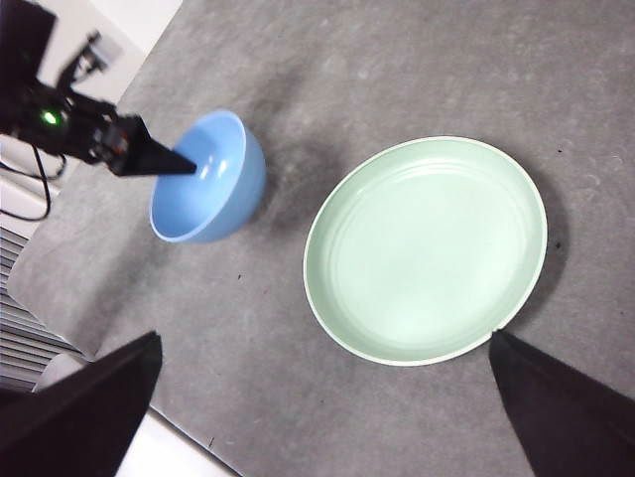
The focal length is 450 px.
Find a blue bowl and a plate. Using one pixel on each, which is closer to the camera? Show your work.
Blue bowl: at (203, 206), depth: about 48.9 cm
Plate: at (427, 243), depth: about 37.0 cm
Comparison: 37.0 < 48.9
Closer: plate
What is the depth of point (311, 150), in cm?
50.0
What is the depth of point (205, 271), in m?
0.499
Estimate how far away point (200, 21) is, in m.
0.785
